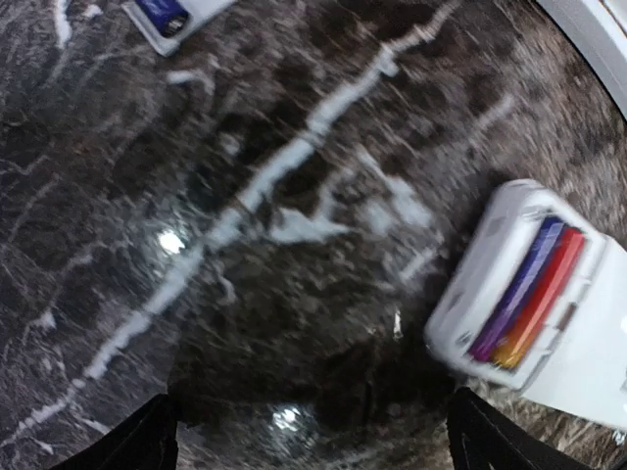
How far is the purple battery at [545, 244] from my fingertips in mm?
82 millimetres.
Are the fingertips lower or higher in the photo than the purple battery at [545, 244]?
Lower.
